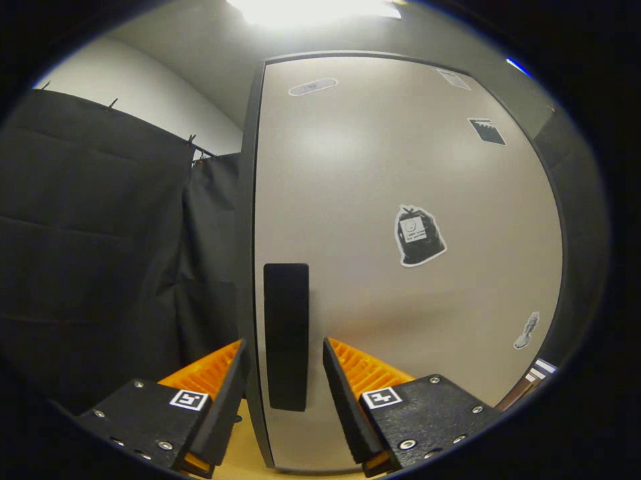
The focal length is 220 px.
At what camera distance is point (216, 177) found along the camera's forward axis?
2.864 ft

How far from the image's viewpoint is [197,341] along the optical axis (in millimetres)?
708

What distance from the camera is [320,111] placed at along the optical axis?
191mm

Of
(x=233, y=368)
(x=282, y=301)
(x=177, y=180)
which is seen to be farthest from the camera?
(x=177, y=180)

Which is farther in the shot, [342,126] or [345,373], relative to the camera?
[342,126]

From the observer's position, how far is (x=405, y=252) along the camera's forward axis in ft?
0.541

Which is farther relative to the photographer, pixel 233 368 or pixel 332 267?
pixel 332 267

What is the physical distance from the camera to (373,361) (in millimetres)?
104

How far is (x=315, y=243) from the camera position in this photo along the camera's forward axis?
0.571 feet

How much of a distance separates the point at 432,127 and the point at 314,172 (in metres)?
0.142

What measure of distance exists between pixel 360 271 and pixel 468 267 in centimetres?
10.1

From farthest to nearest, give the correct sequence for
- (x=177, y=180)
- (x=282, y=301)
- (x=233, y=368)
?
(x=177, y=180)
(x=282, y=301)
(x=233, y=368)

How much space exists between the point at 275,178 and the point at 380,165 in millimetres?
97

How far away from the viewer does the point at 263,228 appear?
7.14 inches

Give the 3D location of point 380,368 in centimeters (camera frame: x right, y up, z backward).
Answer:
(3.6, -7.8, -9.4)

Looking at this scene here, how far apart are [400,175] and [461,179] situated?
65 mm

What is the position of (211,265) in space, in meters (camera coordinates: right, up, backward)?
(-0.430, -0.117, -0.773)

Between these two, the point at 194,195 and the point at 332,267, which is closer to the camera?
the point at 332,267

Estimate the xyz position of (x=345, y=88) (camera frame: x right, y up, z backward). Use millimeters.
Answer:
(39, 200, -191)

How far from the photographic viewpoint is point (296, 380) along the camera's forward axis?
0.133 m

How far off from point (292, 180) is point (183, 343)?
94.3 cm

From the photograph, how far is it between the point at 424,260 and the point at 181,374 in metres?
0.187

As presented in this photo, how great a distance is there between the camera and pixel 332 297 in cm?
16.7
